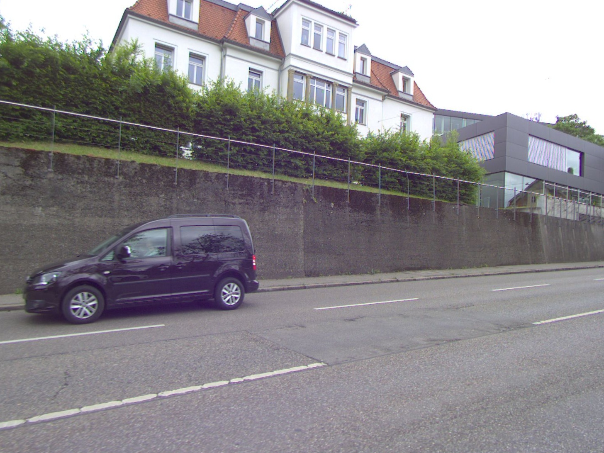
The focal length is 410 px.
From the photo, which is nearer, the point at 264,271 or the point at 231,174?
the point at 264,271

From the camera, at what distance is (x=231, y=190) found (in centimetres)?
1240

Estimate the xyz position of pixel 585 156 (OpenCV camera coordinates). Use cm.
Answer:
(2579, -617, 3926)

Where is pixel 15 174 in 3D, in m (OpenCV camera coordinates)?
(-6.81, -1.19, 9.22)

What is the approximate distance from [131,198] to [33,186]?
7.49 feet

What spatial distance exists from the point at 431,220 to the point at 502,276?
12.3 feet

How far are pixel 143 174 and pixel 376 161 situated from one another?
39.7ft

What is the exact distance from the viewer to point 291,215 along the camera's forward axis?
44.6 ft

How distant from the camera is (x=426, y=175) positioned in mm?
21346

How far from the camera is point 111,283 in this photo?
6833mm

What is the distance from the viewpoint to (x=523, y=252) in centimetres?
2142

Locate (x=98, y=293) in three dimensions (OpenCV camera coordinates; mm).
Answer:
(-3462, 1100, 6714)

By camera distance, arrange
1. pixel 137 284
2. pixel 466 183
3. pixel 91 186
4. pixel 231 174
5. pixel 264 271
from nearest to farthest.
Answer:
pixel 137 284
pixel 264 271
pixel 91 186
pixel 231 174
pixel 466 183

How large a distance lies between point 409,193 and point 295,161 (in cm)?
609

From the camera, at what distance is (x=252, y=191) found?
12.8m

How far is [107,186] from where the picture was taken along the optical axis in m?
10.4

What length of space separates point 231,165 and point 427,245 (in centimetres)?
862

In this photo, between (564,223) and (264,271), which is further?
(564,223)

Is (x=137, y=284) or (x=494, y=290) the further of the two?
(x=494, y=290)

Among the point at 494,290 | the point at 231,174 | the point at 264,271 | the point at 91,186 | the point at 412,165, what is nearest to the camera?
the point at 264,271

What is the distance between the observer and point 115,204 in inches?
410

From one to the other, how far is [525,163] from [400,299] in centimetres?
2991

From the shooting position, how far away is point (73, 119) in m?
12.8
